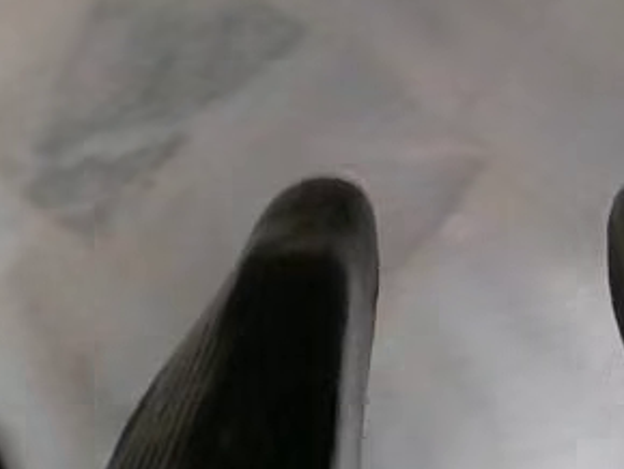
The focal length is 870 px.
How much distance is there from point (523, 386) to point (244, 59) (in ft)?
1.10

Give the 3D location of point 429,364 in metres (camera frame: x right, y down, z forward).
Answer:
(0.088, 0.095, 0.646)

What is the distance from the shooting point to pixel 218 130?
69.1 centimetres

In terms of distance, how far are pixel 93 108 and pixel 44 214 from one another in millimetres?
93

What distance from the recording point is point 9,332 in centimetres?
69.6

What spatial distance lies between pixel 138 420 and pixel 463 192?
60.2 centimetres

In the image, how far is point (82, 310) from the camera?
690 millimetres

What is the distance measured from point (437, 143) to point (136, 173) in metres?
0.24

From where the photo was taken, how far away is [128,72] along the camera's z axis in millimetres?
712

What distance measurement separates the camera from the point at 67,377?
0.69 meters

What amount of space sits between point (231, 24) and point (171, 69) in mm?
62

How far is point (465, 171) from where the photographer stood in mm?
659

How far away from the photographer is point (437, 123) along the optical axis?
66.7 centimetres

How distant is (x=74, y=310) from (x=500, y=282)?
12.96 inches

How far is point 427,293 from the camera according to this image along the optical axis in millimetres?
652

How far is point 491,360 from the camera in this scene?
639mm

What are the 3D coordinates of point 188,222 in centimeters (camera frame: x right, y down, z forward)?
(-9.6, -1.0, 68.6)

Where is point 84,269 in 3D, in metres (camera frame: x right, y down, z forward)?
(-0.176, 0.026, 0.693)
